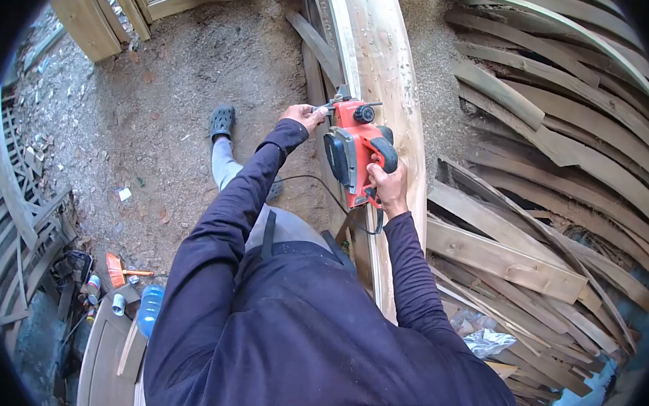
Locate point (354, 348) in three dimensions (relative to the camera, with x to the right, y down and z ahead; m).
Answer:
(0.030, 0.152, 0.204)

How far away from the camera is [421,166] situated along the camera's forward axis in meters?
0.67

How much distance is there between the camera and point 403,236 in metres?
0.43

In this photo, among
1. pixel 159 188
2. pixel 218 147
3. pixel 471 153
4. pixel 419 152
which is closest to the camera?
pixel 419 152

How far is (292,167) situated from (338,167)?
847 millimetres

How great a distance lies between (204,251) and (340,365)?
0.742 feet

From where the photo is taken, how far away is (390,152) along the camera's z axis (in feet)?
1.41

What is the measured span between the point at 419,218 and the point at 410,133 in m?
0.28

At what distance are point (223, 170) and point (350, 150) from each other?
53.4cm

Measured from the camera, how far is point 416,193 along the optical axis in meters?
0.69

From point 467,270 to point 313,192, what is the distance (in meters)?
1.30

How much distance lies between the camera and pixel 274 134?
1.364 feet

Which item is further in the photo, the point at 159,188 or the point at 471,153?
the point at 471,153

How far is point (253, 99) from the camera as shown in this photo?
1.07m

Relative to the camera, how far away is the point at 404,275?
1.365ft

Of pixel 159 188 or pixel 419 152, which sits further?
pixel 159 188

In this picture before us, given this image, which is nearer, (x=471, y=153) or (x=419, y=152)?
(x=419, y=152)

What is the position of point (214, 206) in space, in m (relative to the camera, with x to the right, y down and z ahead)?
(-0.173, 0.004, 0.332)

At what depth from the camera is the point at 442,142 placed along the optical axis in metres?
1.49

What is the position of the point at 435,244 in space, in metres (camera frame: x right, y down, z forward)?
(0.720, 0.268, 1.357)

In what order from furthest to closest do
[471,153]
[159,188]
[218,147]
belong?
[471,153], [159,188], [218,147]

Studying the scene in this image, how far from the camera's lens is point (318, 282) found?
0.35m

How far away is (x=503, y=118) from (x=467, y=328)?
1.52 meters
